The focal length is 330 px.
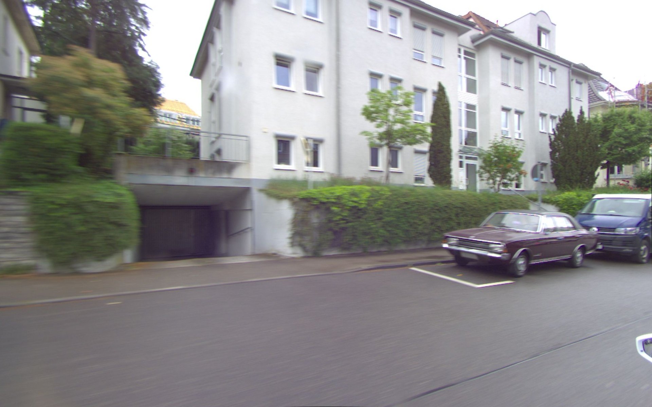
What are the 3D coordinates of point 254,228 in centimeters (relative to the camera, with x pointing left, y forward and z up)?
(250, 1125, -72)

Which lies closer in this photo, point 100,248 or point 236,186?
point 100,248

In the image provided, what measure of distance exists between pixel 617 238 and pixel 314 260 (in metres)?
8.74

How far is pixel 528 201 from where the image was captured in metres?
16.1

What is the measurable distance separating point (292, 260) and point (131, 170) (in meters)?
5.54

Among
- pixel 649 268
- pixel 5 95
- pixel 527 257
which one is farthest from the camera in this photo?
pixel 5 95

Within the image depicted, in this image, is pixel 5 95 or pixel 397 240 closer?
pixel 397 240

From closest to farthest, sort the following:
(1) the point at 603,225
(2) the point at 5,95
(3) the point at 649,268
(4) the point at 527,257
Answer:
(4) the point at 527,257 → (3) the point at 649,268 → (1) the point at 603,225 → (2) the point at 5,95

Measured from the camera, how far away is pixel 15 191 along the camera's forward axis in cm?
603

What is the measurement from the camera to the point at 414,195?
34.2 feet

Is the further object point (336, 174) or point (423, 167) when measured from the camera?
point (423, 167)

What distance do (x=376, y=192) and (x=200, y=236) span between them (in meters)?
11.8

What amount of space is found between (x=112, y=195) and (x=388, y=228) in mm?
7051

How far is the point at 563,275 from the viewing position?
24.1ft

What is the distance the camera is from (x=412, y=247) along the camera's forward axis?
35.1 feet

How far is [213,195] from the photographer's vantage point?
1306 centimetres

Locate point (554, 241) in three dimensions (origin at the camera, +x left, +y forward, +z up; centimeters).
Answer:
(-539, 798, -82)

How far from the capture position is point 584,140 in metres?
16.8

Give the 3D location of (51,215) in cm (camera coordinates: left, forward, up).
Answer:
(512, 617, -16)

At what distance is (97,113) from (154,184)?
3.62m

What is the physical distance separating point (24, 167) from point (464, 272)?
9.12 meters

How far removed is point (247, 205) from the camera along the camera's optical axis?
39.0 feet

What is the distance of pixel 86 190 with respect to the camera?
6.55 metres
